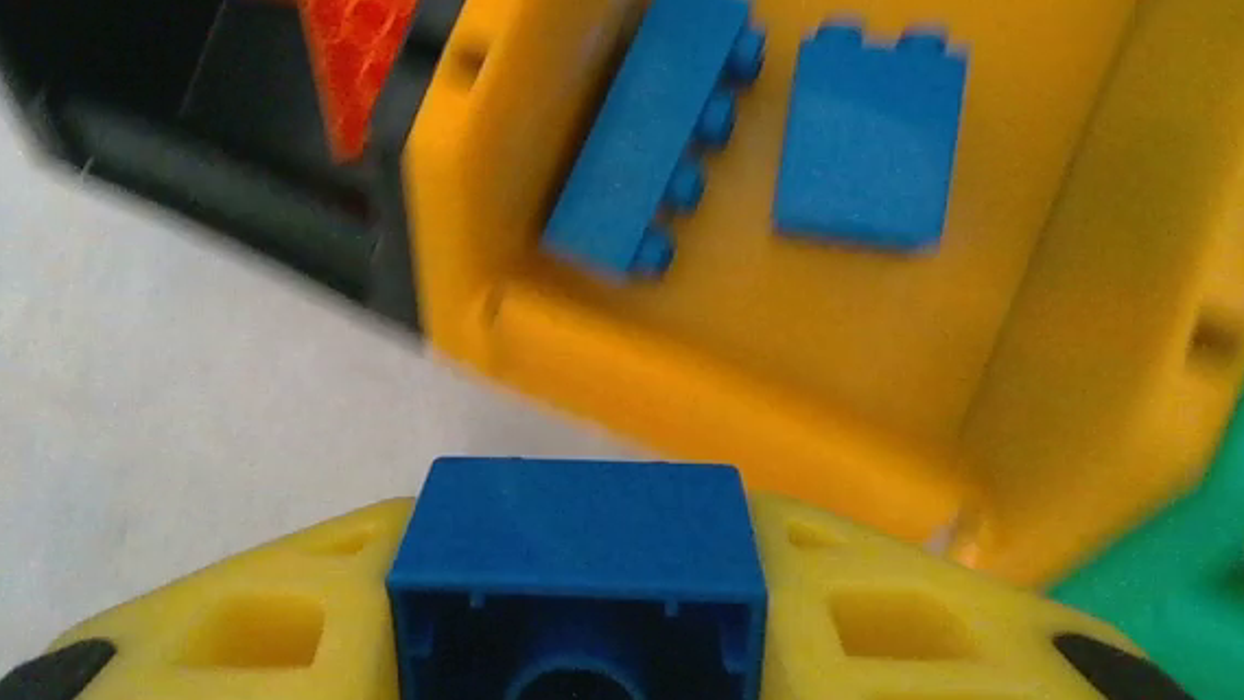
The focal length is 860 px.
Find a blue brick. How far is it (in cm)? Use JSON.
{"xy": [578, 587], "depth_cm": 6.6}
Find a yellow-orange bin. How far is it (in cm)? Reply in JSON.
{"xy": [595, 353], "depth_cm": 16.3}
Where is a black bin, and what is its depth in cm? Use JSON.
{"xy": [138, 162], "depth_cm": 20.5}
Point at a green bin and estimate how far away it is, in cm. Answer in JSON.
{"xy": [1164, 624], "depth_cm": 13.6}
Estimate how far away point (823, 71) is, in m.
0.168
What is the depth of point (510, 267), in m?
0.175
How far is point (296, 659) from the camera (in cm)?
7.1
